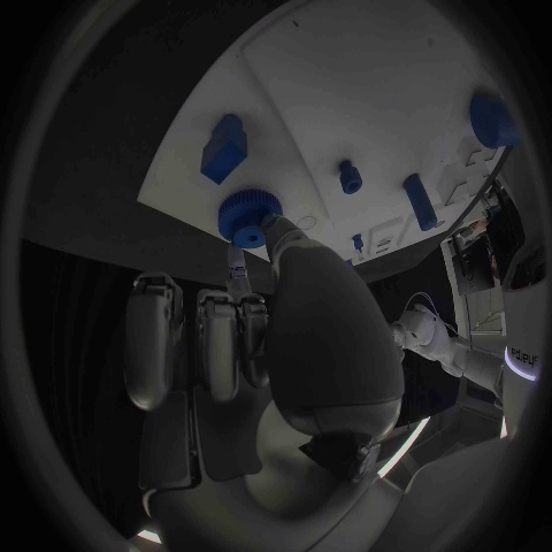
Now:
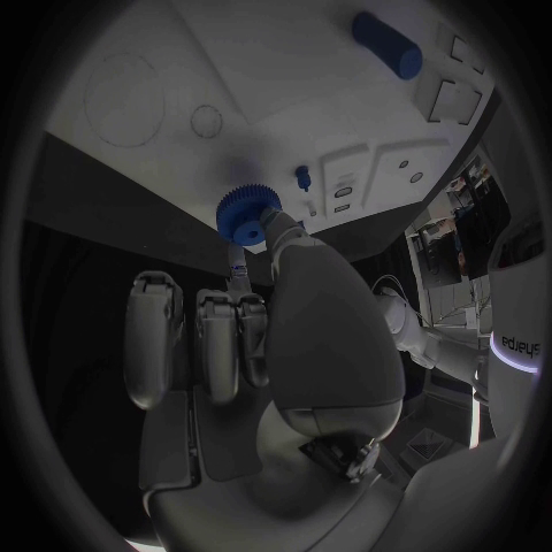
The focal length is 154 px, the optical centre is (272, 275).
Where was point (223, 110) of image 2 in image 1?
[318, 217]
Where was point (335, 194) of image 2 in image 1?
[377, 245]
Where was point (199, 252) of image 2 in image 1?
[267, 283]
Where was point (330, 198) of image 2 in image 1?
[374, 247]
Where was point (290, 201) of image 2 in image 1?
[345, 251]
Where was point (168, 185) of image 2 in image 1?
[266, 251]
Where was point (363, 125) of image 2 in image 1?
[400, 209]
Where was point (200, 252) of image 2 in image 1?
[268, 283]
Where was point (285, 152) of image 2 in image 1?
[349, 230]
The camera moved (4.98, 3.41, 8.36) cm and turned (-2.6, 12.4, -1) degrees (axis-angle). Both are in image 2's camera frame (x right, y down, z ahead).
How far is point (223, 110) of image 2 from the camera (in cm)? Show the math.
In image 1: (318, 217)
Lens distortion: too large to triangulate
Estimated depth ≈ 8.1 cm
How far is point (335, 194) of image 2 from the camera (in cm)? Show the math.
In image 1: (377, 245)
Lens distortion: too large to triangulate
Estimated depth ≈ 18.2 cm
